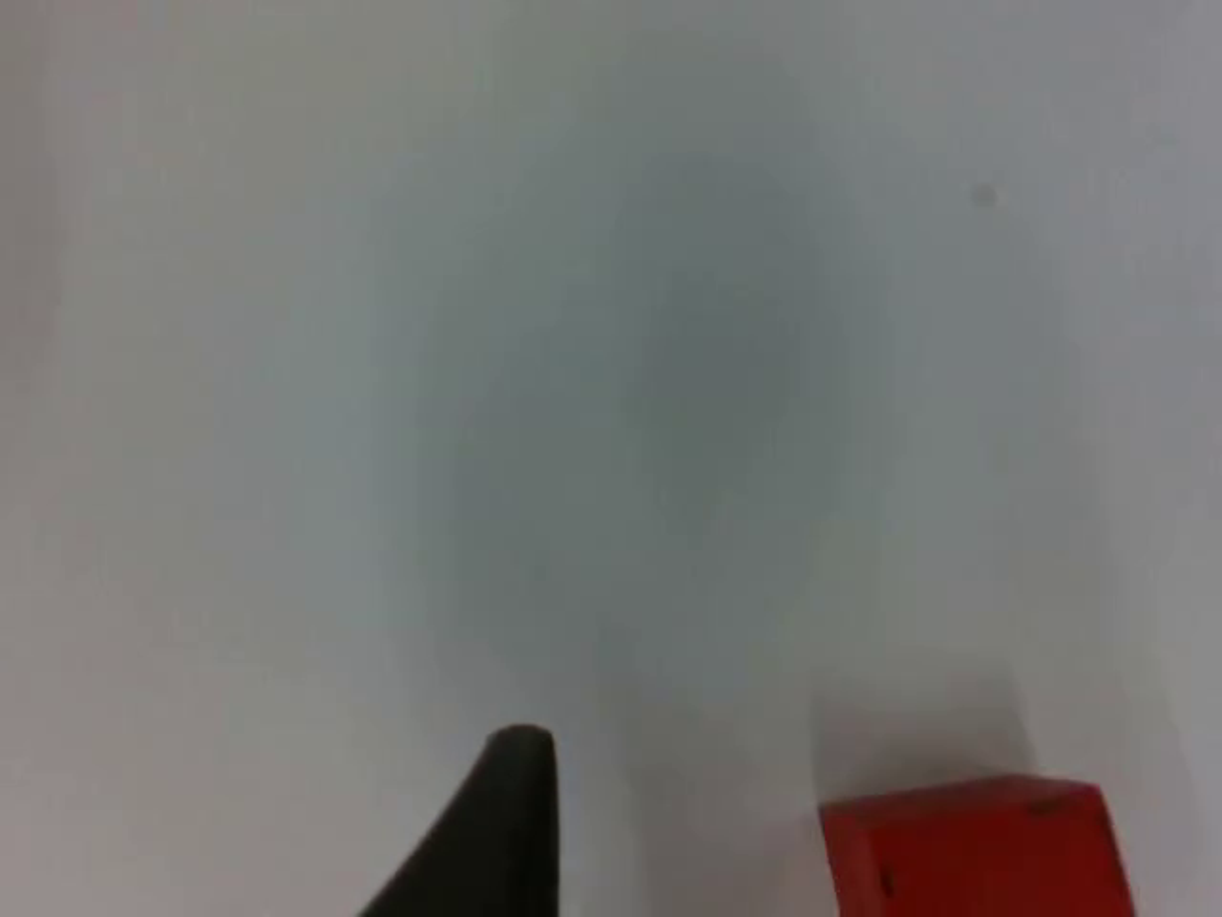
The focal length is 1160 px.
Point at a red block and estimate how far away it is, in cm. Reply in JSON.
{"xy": [1007, 845], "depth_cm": 23.6}
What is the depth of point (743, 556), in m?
0.299
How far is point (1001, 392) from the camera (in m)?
0.314
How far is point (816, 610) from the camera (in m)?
0.296
